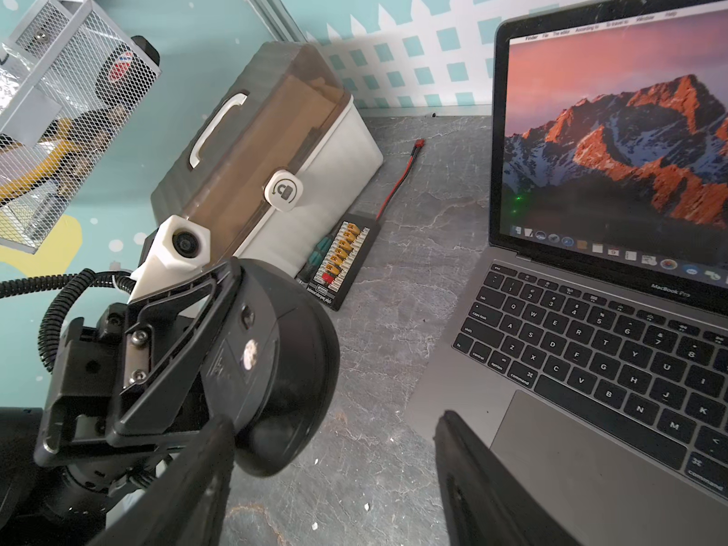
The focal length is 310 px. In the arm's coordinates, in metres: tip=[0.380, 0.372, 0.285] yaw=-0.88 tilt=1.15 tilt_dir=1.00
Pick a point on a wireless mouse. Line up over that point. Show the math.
Wireless mouse: pixel (278, 359)
Going straight down, the gripper lands at: (497, 472)
Offset right in the picture ≈ -0.008 m
Offset up in the picture ≈ 0.020 m
Picture right, in the arm's axes = (cos(yaw), sin(yaw)) = (cos(-0.88), sin(-0.88)) = (0.637, -0.771)
Picture up, in the arm's axes = (-sin(yaw), cos(yaw)) = (0.771, 0.637)
Move = offset right · picture right + offset up · picture up = -0.008 · (0.637, -0.771) + 0.020 · (0.771, 0.637) = (0.010, 0.019) m
New position = tip + move = (0.380, 0.372) + (0.010, 0.019) = (0.390, 0.391) m
Distance to move = √(0.010² + 0.019²) = 0.021 m
Lined up to begin with (within 0.02 m)? 0.021 ≥ 0.02, so no
